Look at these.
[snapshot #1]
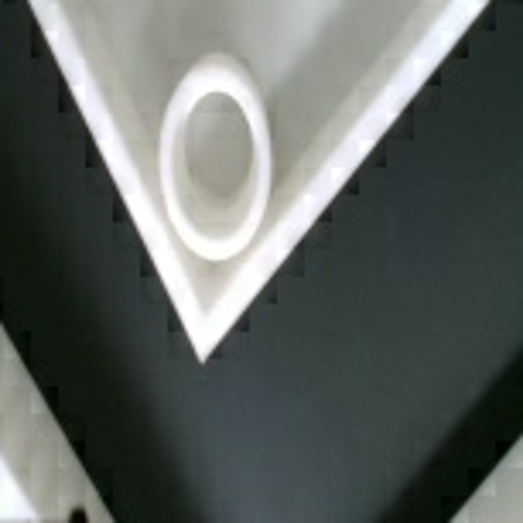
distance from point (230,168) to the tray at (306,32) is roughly 1.4 in
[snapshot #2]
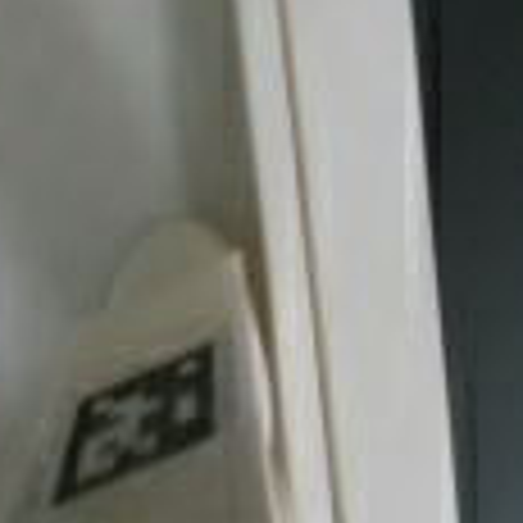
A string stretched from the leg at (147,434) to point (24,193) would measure 2.7 in.
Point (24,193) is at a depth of 5.7 in.
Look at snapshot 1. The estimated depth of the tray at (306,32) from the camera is 6.9 in.
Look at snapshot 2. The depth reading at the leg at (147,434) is 3.5 in.
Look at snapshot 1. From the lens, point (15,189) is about 7.2 in away.
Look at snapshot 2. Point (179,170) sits 5.8 in from the camera.
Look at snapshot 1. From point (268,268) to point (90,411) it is 3.1 in.
